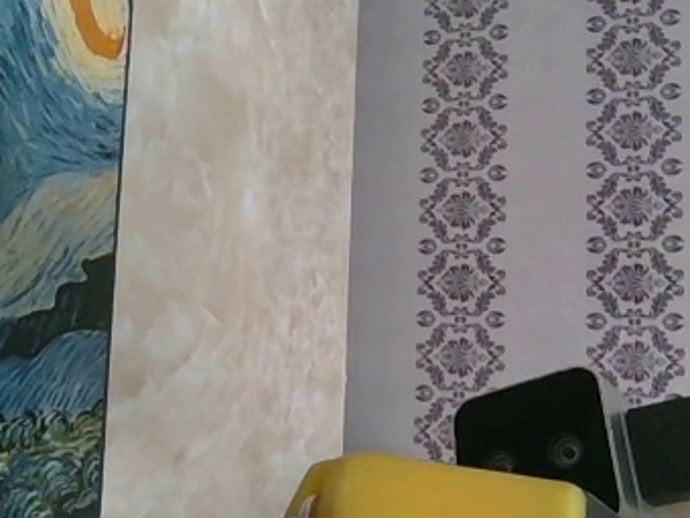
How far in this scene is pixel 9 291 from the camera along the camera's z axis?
5.06 inches

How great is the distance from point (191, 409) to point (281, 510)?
5.15 inches

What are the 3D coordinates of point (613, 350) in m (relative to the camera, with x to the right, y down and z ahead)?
(0.205, 0.070, 0.607)

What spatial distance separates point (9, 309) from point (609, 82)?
593mm

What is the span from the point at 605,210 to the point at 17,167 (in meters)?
0.557

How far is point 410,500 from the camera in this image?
0.109 m

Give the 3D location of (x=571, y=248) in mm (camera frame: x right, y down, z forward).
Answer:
(177, -8, 627)

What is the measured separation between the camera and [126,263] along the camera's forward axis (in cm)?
29.9

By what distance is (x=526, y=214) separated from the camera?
641 millimetres

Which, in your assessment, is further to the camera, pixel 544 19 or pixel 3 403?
pixel 544 19

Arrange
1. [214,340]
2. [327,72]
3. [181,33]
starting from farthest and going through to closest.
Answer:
[327,72] > [214,340] > [181,33]

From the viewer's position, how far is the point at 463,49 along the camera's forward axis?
2.218 ft

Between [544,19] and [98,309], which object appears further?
[544,19]

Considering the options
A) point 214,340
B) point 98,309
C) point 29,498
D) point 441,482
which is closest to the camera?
point 441,482

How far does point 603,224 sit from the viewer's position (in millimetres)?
623

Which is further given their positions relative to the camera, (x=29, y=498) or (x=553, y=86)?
(x=553, y=86)

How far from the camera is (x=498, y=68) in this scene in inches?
26.19

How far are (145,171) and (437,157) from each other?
0.390 meters

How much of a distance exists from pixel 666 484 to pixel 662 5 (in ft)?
1.800

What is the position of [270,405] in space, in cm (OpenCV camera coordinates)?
(-4.1, 8.1, 43.8)

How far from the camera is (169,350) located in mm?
329

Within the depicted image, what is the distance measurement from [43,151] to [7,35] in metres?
0.019

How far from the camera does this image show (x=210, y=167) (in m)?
0.368
